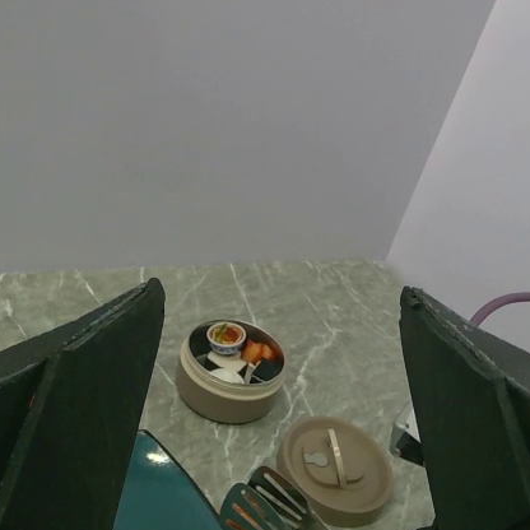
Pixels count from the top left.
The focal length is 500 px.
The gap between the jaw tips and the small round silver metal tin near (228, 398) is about 373 mm.
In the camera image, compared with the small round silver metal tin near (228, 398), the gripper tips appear higher.
